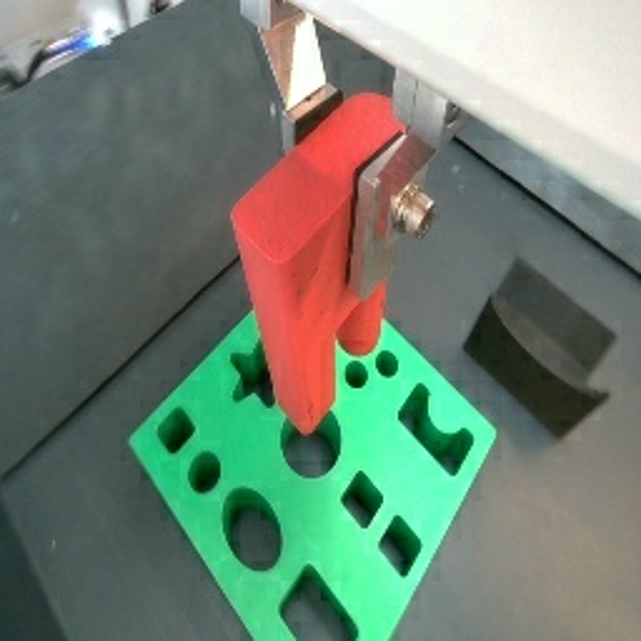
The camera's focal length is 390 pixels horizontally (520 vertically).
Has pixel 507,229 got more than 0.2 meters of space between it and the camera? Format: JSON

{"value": true}

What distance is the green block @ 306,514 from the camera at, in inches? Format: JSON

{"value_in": 12.4}

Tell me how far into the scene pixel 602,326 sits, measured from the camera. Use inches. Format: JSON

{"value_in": 16.5}

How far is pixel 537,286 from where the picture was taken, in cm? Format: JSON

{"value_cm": 44.4}

